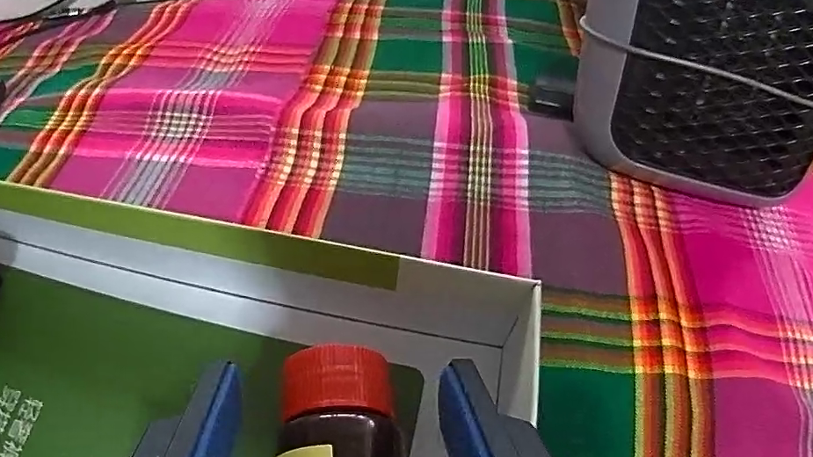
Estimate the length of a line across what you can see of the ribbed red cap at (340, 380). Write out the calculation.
Actual size: about 2.5 cm
Opposite edges: (282, 383), (388, 378)
Size in the image = sqrt((388 - 282)^2 + (383 - 378)^2) = 106 px
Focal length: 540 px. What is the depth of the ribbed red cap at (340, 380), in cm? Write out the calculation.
Distance = focal length * actual size / size in the image = 540 * 2.5 / 106 = 12.7 cm
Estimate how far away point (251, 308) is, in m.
0.165
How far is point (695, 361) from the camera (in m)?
0.145
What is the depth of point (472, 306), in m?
0.142
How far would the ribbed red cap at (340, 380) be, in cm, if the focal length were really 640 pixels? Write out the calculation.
Distance = focal length * actual size / size in the image = 640 * 2.5 / 106 = 15.1 cm
